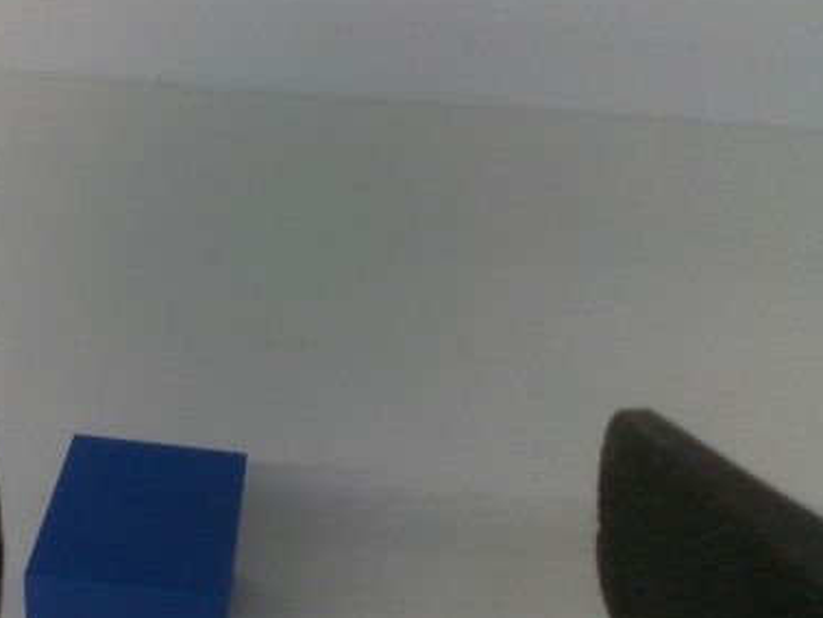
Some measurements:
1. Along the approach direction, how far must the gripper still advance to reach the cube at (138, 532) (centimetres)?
about 11.2 cm
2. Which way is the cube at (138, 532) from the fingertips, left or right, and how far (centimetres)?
left 3.8 cm
